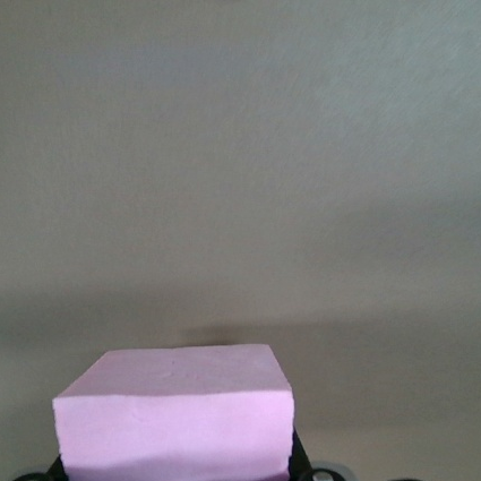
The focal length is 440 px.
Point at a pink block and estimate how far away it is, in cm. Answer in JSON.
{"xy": [175, 436], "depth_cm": 11.6}
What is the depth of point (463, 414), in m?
0.218
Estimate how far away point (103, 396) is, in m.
0.114
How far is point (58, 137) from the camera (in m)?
0.204
